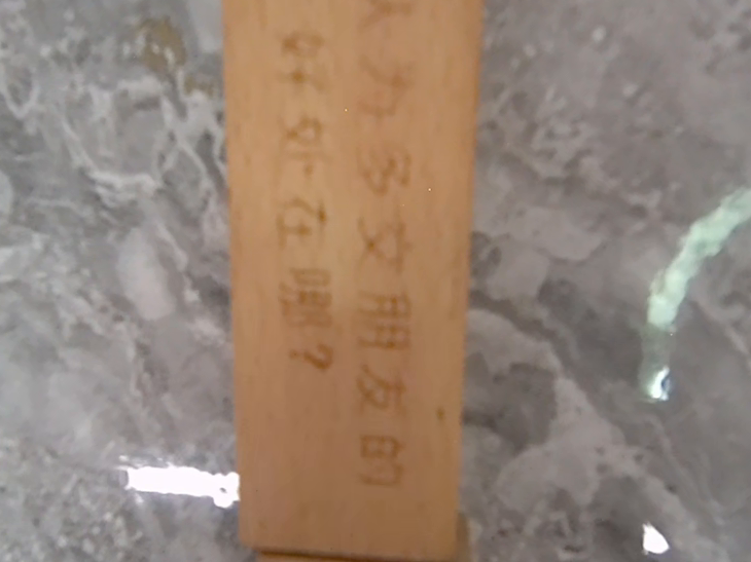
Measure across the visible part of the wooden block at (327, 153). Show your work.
Physical span ≈ 2.4 cm
Edges: (228, 153), (472, 153)
Span in pixels = 472 − 228 = 244 px
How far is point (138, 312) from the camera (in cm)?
8.9
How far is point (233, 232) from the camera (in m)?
0.07
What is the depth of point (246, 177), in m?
0.07
